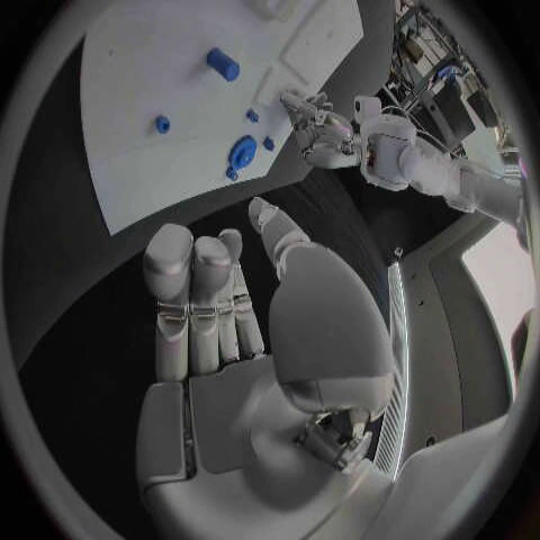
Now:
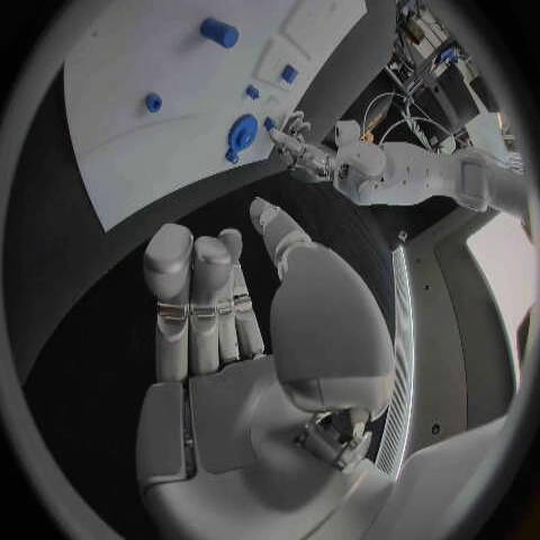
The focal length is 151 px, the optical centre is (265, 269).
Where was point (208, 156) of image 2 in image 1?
[210, 172]
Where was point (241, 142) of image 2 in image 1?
[241, 161]
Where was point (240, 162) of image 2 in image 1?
[239, 179]
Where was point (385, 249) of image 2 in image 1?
[381, 263]
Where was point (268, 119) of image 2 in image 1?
[267, 140]
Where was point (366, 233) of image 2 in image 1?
[362, 248]
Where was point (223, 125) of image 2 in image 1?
[224, 145]
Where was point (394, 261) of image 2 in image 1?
[389, 277]
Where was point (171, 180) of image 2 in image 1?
[175, 193]
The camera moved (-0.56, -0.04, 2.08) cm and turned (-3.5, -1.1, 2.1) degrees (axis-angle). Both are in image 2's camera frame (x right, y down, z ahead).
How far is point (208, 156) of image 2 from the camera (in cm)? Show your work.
In image 1: (210, 172)
Lens distortion: too large to triangulate
Depth ~ 21.6 cm
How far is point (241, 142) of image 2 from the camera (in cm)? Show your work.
In image 1: (241, 161)
Lens distortion: too large to triangulate
Depth ~ 21.9 cm
